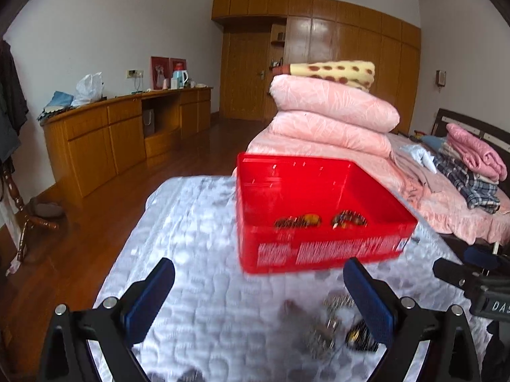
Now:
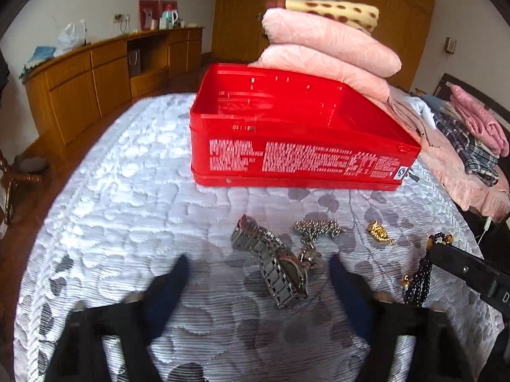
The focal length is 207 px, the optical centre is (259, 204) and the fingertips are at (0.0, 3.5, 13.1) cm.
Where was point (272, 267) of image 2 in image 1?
[309, 334]
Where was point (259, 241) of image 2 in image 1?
[299, 318]
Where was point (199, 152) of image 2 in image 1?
[248, 253]
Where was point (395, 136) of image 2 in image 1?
[396, 215]
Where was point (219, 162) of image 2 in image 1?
[264, 260]
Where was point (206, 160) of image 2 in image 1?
[254, 259]
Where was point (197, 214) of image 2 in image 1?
[249, 299]
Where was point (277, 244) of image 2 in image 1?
[311, 319]
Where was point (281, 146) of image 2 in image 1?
[311, 245]
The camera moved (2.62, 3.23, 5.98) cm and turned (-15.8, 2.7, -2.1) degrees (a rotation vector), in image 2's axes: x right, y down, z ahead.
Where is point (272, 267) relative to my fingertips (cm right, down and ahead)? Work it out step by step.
Same point in image 1: (309, 334)
Lens distortion: too large to triangulate
Estimated depth ≈ 12.4 cm
Right of the camera = (x - centre x) × depth / focal length = (272 - 259) × 12.4 / 207 = 0.8 cm
Down from the camera = (y - centre y) × depth / focal length = (267 - 204) × 12.4 / 207 = 3.8 cm
From the fingertips = (right, down, depth) - fingertips = (0.8, 3.8, 12.4) - (0.0, 3.5, 13.1) = (0.8, 0.3, -0.7) cm
Between the fingers? yes
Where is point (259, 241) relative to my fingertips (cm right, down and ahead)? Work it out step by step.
Same point in image 1: (299, 318)
Lens distortion: too large to triangulate
Estimated depth ≈ 13.9 cm
Right of the camera = (x - centre x) × depth / focal length = (259 - 259) × 13.9 / 207 = 0.0 cm
Down from the camera = (y - centre y) × depth / focal length = (241 - 204) × 13.9 / 207 = 2.5 cm
From the fingertips = (right, down, depth) - fingertips = (0.0, 2.5, 13.9) - (0.0, 3.5, 13.1) = (0.0, -1.0, 0.8) cm
Between the fingers? maybe
